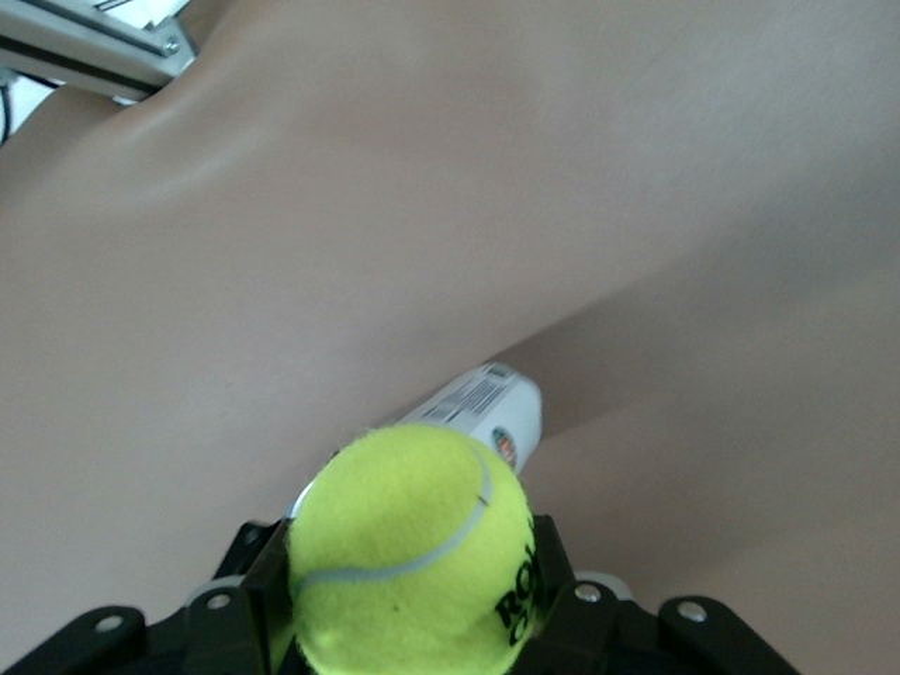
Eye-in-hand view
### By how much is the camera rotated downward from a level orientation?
72°

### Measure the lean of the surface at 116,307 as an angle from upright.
90°

